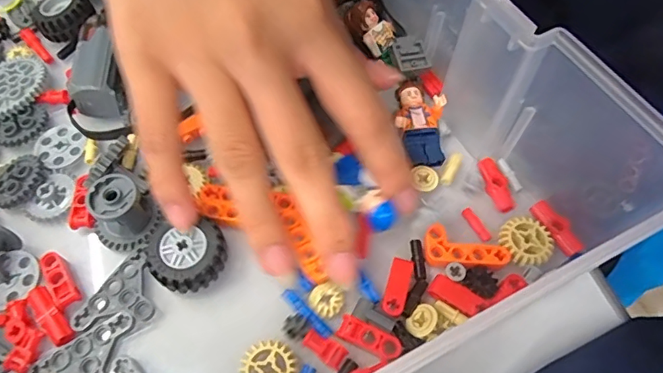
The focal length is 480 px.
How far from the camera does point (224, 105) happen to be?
0.533 ft

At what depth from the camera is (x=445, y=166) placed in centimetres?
21.7

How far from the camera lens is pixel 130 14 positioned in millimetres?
163

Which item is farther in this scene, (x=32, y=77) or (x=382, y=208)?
(x=32, y=77)

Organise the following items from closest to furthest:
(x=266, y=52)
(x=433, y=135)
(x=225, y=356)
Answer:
(x=266, y=52) < (x=225, y=356) < (x=433, y=135)

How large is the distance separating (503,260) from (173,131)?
0.438 feet

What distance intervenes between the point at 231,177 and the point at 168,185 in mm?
25

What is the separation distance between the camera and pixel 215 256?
183 mm

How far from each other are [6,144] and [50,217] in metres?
0.047

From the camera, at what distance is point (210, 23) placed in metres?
0.153

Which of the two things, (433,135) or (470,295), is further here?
(433,135)

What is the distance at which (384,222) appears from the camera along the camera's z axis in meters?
0.192

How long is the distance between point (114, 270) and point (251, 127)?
8.3 cm

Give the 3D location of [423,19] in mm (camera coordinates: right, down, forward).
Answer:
(46, -84, 241)

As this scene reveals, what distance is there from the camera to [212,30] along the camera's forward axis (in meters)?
0.153

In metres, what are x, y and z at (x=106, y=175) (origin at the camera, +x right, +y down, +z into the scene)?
(-0.089, -0.005, 0.188)

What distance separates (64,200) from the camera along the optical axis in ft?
0.676

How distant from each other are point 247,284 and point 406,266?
0.064 metres

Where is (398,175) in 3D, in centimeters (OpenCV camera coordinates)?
(2.6, -0.4, 19.1)

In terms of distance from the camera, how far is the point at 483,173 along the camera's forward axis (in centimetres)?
21.3

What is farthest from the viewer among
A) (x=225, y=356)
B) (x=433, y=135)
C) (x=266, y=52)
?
(x=433, y=135)

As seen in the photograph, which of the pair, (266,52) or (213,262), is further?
(213,262)

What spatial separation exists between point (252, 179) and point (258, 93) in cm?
3.0
